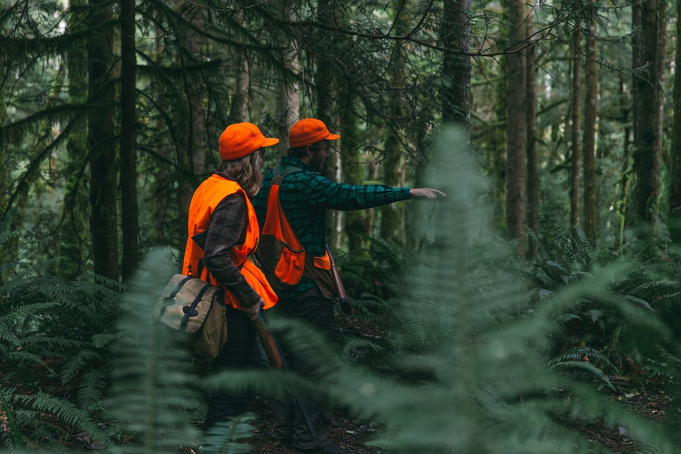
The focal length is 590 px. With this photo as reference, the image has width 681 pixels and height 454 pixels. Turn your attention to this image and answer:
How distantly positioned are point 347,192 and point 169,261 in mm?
3535

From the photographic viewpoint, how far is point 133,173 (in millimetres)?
7305

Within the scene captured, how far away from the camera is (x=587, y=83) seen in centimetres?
1520

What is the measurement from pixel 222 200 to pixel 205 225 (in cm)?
22

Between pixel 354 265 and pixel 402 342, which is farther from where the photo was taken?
pixel 354 265

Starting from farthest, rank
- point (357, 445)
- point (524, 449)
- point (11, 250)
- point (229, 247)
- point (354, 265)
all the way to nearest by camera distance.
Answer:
point (354, 265), point (11, 250), point (357, 445), point (229, 247), point (524, 449)

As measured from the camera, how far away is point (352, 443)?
5043 millimetres

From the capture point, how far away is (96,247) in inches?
321

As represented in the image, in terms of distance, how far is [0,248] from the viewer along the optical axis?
6207 millimetres

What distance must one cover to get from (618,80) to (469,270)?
72.2 ft

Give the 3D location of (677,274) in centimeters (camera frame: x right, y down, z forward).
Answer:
(358, 50, 630)

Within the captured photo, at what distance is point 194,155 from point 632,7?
8.19m

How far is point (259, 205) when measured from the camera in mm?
4945

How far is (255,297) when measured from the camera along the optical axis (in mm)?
4109

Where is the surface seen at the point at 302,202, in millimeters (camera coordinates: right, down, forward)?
(-300, -192, 4711)

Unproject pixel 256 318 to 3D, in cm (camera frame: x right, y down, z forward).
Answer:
(-59, 64, 415)

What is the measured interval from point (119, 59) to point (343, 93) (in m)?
2.88

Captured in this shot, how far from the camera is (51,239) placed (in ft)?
31.2

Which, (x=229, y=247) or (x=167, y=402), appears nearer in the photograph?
(x=167, y=402)

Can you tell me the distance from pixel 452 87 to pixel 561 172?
23300 mm

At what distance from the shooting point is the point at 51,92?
12.6 m

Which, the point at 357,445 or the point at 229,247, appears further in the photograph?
the point at 357,445

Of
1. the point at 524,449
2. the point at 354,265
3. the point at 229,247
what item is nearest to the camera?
the point at 524,449
